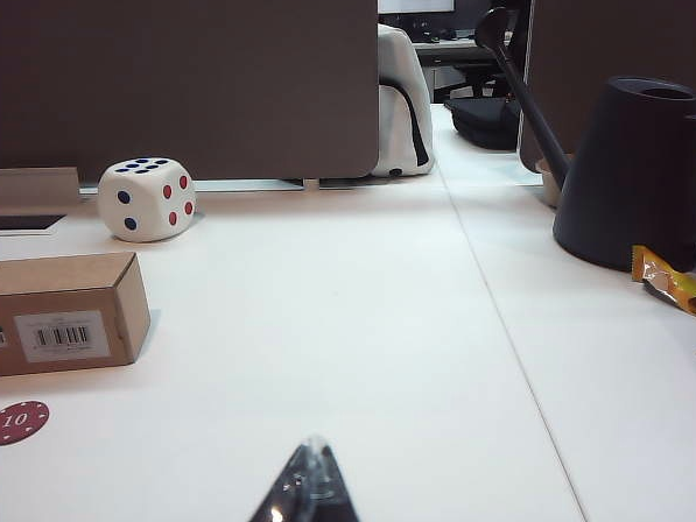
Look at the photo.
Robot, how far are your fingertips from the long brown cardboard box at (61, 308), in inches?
14.0 inches.
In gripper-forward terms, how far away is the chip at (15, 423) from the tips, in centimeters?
16.8 centimeters.
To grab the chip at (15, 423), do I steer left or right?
Left.
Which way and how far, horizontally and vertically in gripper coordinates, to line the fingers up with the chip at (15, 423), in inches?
Left: 8.8 inches, down: 8.0 inches.
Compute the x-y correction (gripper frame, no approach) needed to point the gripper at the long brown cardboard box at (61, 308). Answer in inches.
Left: 8.4 inches, down: 6.3 inches.
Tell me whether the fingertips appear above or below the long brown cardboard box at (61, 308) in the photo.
Below.
